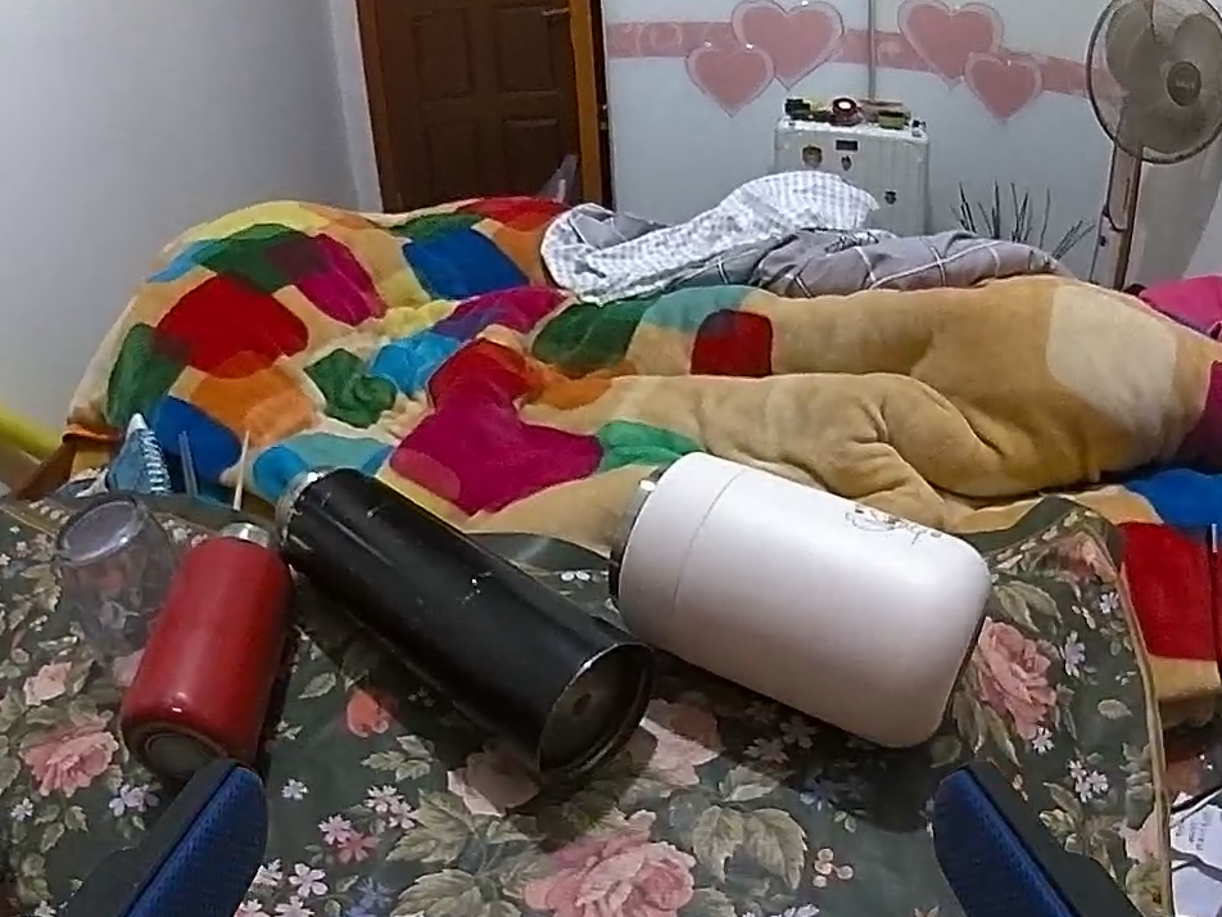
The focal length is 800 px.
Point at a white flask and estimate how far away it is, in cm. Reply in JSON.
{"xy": [797, 592], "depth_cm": 27.0}
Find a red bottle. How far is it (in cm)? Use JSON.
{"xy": [209, 645], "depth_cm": 29.7}
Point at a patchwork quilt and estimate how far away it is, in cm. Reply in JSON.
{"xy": [618, 365], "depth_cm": 76.8}
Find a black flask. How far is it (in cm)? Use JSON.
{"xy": [466, 615], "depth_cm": 29.1}
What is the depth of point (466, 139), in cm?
252.6
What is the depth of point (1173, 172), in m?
1.438
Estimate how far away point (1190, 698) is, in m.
0.434
